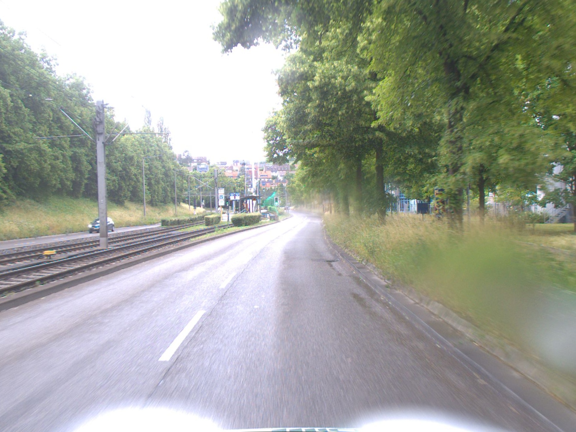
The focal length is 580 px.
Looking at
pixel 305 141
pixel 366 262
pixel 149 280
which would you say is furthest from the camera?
pixel 305 141

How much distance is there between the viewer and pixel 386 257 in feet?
43.0

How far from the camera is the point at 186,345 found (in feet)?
22.6

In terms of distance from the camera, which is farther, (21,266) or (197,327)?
(21,266)

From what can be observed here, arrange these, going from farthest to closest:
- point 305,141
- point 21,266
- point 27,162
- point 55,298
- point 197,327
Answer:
point 27,162 > point 305,141 > point 21,266 > point 55,298 > point 197,327

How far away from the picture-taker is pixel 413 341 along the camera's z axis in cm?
729

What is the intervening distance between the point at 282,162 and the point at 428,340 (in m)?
24.6

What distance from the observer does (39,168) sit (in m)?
53.5

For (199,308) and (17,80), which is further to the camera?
(17,80)

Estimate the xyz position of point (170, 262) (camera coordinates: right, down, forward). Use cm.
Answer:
(-366, 139, 1805)

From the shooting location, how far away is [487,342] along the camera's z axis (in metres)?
6.43

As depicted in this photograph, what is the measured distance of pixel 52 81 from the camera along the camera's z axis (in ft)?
205

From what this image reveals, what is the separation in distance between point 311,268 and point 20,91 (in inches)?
1896

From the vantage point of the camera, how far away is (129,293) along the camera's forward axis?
11205 mm

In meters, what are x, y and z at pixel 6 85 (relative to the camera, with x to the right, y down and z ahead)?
(-26.20, -11.55, 53.97)

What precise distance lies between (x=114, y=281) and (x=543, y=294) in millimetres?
9964

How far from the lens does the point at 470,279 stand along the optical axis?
26.6 feet

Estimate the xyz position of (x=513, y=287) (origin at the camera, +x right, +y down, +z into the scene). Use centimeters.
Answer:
(254, 76, 656)

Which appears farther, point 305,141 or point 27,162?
point 27,162

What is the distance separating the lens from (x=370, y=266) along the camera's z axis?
1547 centimetres

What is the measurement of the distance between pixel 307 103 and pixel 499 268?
1305cm

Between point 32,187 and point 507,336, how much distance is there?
202 feet

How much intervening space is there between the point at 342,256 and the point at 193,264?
19.0 ft
